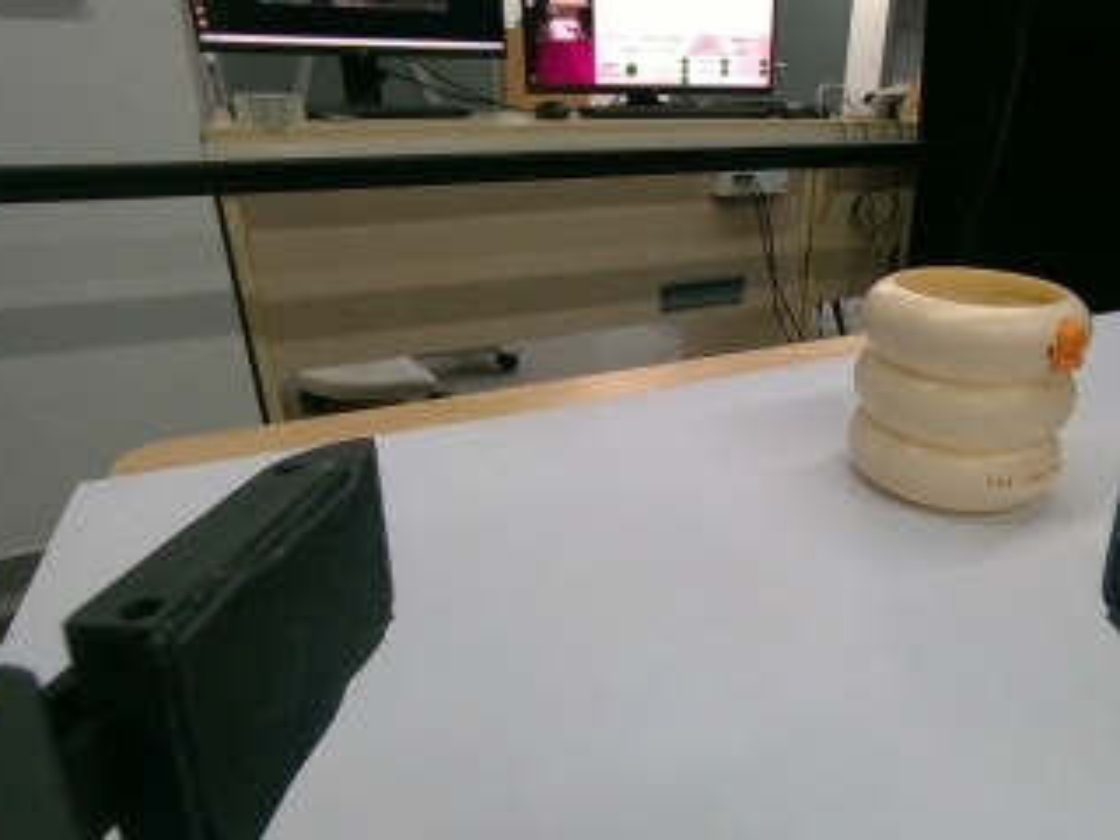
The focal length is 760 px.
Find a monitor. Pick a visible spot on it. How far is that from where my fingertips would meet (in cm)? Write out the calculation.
Where the fingertips would meet: at (728, 470), depth ≈ 11.4 cm
Monitor: at (642, 50), depth ≈ 176.1 cm
Ahead = object depth − fingertip depth = 176.1 − 11.4 = 164.7 cm
Right of the fingertips ≈ -5.9 cm
Down from the fingertips ≈ -86.7 cm
Distance = √(ahead² + right² + down²) = √(164.7² + (-5.9)² + (-86.7)²) = 186.2 cm
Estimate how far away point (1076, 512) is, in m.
0.36
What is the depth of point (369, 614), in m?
0.08
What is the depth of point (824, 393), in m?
0.51
